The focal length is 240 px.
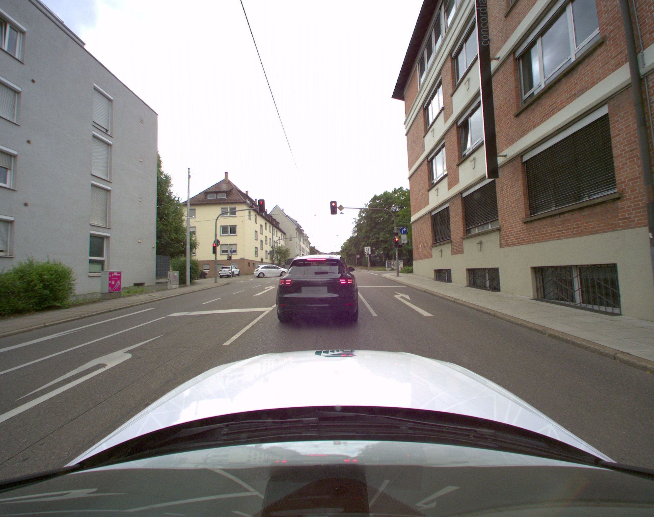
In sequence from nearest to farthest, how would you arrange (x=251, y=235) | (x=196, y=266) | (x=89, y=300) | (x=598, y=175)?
1. (x=598, y=175)
2. (x=89, y=300)
3. (x=196, y=266)
4. (x=251, y=235)

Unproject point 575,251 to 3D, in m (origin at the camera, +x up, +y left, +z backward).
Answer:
(0.15, -6.50, -6.51)

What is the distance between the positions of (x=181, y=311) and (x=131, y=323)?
1661mm

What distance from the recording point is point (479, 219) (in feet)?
36.2

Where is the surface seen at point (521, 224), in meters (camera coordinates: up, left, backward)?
(1.10, -6.48, -8.34)

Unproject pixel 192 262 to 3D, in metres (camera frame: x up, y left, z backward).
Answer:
(-0.42, 10.40, -18.31)

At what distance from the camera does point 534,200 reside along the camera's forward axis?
7.97 metres

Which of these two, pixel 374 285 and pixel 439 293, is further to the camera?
pixel 374 285

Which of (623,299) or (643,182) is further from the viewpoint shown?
(623,299)

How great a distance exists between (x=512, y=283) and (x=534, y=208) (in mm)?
2654

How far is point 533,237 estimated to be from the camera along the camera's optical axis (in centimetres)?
792

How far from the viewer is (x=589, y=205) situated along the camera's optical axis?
20.2ft

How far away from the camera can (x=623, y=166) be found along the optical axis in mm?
5395

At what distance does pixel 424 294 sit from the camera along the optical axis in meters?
10.5

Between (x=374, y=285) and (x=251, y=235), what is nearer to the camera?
(x=374, y=285)

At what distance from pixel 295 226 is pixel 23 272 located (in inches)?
2414

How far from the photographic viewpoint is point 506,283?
9.13 meters

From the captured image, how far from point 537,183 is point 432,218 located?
8215mm

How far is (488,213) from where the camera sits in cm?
1042

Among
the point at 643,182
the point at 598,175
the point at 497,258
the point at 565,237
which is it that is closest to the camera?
the point at 643,182

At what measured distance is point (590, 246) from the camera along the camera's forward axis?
20.1ft

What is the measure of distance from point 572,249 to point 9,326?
50.6ft

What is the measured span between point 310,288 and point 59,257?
1393cm
